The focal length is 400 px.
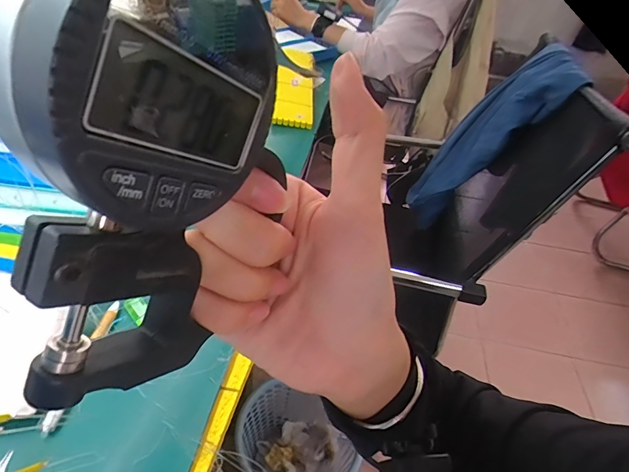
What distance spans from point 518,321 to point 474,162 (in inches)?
36.98

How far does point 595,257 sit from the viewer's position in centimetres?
180.2

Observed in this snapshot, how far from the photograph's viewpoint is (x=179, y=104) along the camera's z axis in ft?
0.272

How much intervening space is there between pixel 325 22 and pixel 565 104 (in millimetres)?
921

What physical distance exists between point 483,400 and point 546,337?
4.513 ft

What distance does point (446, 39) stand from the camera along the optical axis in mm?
1396

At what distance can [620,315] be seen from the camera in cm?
157.9

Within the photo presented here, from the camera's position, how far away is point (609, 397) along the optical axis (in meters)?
1.399

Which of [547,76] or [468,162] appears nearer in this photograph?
[547,76]

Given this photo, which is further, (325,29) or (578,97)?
(325,29)

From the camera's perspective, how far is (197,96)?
0.086 metres

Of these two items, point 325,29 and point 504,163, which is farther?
point 325,29

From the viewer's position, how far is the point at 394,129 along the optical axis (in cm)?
157.4

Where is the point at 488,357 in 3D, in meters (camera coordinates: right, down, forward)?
(0.635, 0.447, 1.456)

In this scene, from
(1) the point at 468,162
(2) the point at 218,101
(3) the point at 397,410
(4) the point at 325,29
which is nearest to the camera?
(2) the point at 218,101

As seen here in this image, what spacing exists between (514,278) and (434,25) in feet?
3.382

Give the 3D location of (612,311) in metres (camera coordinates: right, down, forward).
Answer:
(1.189, 0.301, 1.588)

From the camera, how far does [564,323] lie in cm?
151.2

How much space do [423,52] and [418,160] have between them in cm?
39.1

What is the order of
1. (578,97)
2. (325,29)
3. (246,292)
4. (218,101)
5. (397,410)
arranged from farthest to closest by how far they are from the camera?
1. (325,29)
2. (578,97)
3. (397,410)
4. (246,292)
5. (218,101)

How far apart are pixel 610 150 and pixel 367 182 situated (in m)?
0.509

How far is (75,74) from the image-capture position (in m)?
0.062

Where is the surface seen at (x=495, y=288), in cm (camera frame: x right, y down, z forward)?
(72.0, 21.1, 158.4)
